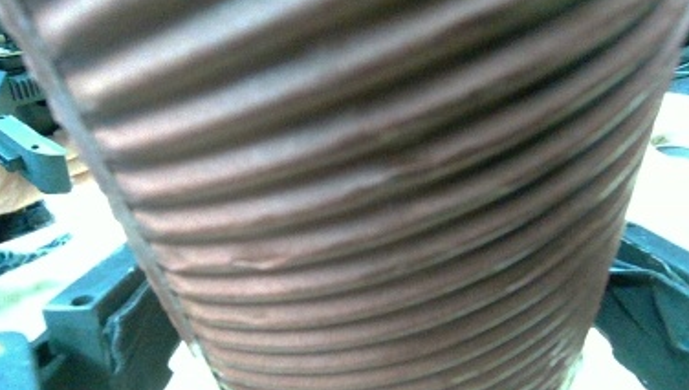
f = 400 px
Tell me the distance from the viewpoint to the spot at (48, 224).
41.5 cm
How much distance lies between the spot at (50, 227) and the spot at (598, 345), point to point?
48.4 cm
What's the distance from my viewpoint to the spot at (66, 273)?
34.9 cm
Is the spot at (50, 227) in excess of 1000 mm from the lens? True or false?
false
